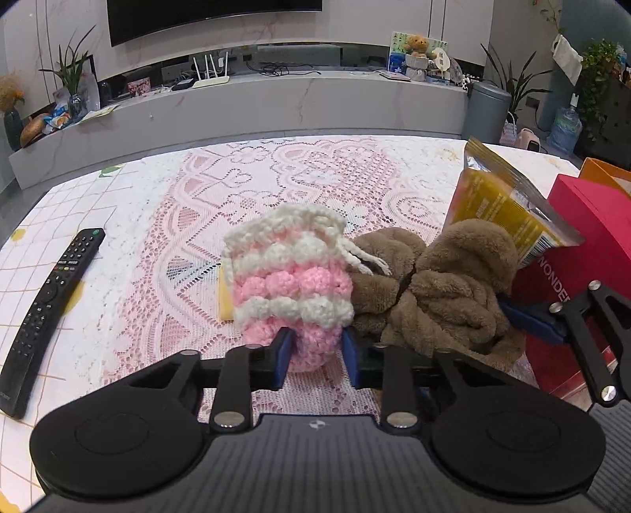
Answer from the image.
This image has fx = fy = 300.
(1) Compute the norm of the vector from the surface at [88, 122] to the surface at [108, 68].
a) 382 mm
b) 197 mm
c) 52 mm
d) 101 mm
Solution: a
(2) What depth would a depth sensor at the camera report for the surface at [353, 247]?
a) 153 mm
b) 218 mm
Solution: a
(3) Please compare the surface at [495, 245] and the surface at [108, 68] and say which is nearer to the camera.
a) the surface at [495, 245]
b) the surface at [108, 68]
Solution: a
(4) Is the surface at [88, 122] more than 500 mm from where the picture was taken?
a) No
b) Yes
Solution: b
(5) Between the surface at [251, 270] and the surface at [371, 36], which is at greater depth?
a) the surface at [251, 270]
b) the surface at [371, 36]
Solution: b
(6) i need the depth for the surface at [152, 302]
a) 299 mm
b) 141 mm
c) 436 mm
d) 205 mm
Solution: d
